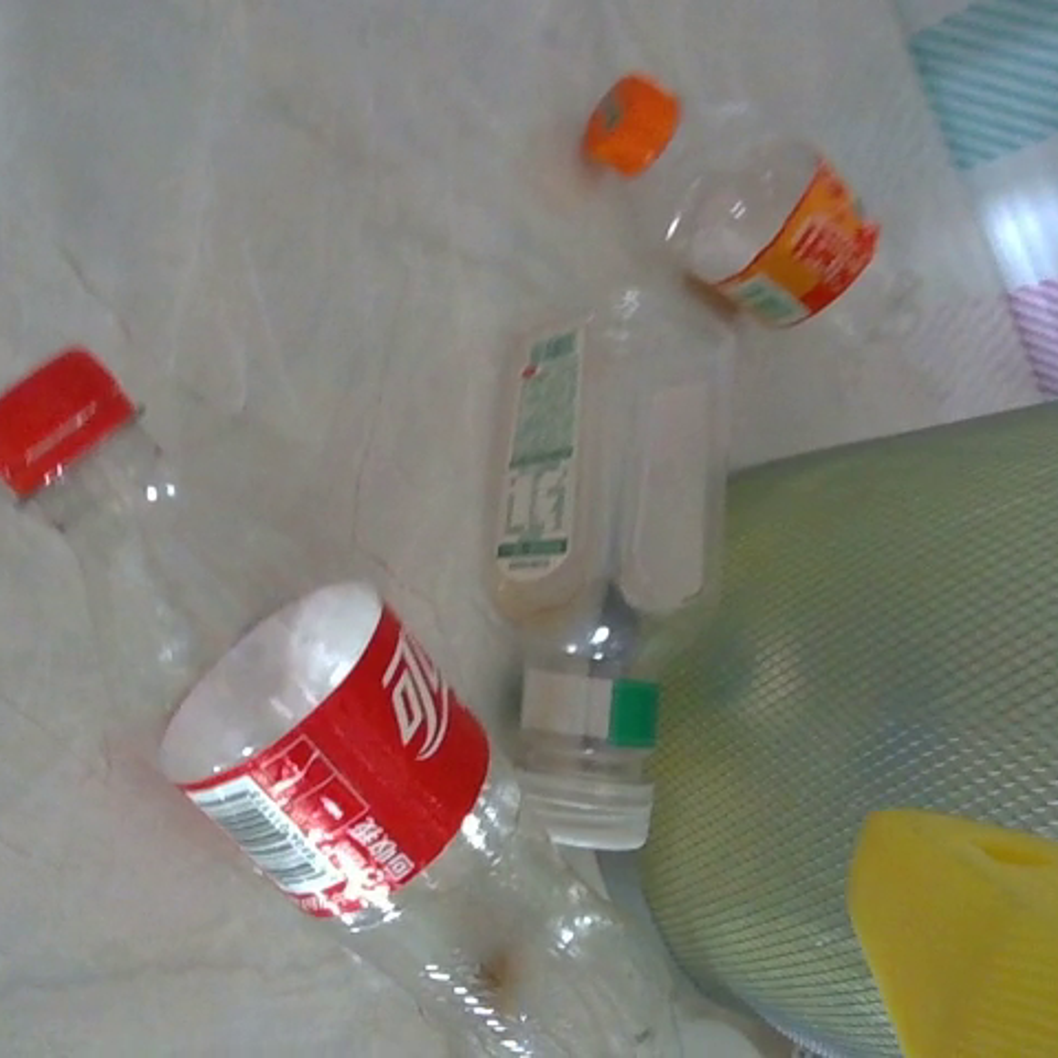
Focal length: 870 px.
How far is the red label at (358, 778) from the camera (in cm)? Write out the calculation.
True size ≈ 5.6 cm
Edge pixels: (258, 866), (453, 697)
Apparent size = √((453 - 258)² + (866 - 697)²) = 258 px
Depth = focal length · true size / apparent size = 870 · 5.6 / 258 = 18.9 cm
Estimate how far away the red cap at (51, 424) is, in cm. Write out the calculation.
True size ≈ 1.8 cm
Edge pixels: (18, 383), (78, 457)
Apparent size = √((78 - 18)² + (457 - 383)²) = 95 px
Depth = focal length · true size / apparent size = 870 · 1.8 / 95 = 16.5 cm
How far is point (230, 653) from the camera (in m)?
0.222
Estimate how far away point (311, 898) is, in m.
0.189
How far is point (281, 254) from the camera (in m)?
0.242
